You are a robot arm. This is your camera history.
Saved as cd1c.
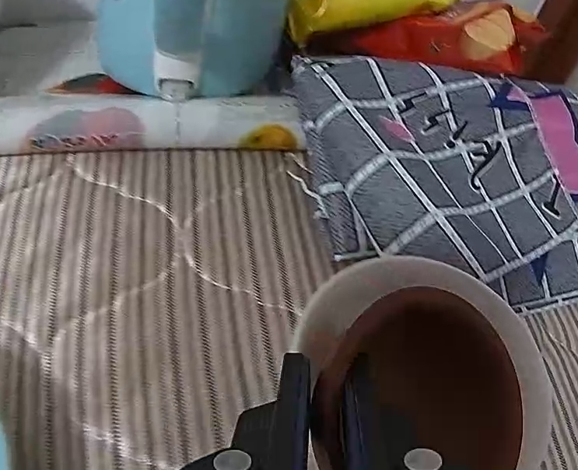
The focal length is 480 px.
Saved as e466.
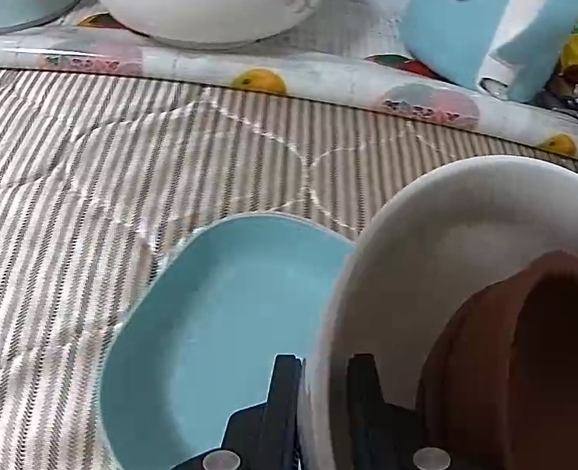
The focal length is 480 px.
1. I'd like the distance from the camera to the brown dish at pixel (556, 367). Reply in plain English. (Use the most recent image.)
The camera sees the brown dish at pixel (556, 367) at a depth of 4.5 inches.
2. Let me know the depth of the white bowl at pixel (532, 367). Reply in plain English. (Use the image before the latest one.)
The range from the camera to the white bowl at pixel (532, 367) is 7.8 inches.
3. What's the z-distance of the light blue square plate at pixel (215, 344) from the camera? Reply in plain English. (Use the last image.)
Measured from the camera, the light blue square plate at pixel (215, 344) is 8.0 inches away.
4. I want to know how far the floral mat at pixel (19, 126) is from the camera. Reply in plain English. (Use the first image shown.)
The photo places the floral mat at pixel (19, 126) at a depth of 10.5 inches.
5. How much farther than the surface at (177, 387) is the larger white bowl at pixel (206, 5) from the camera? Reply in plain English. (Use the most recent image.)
The difference in camera distance, the larger white bowl at pixel (206, 5) minus the surface at (177, 387), is 3.5 inches.
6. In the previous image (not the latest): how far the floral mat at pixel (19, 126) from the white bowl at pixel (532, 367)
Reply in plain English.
The distance from the floral mat at pixel (19, 126) to the white bowl at pixel (532, 367) is 12.8 inches.
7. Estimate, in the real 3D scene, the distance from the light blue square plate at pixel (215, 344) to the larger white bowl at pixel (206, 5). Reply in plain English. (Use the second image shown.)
Between the light blue square plate at pixel (215, 344) and the larger white bowl at pixel (206, 5), the distance is 8.2 inches.
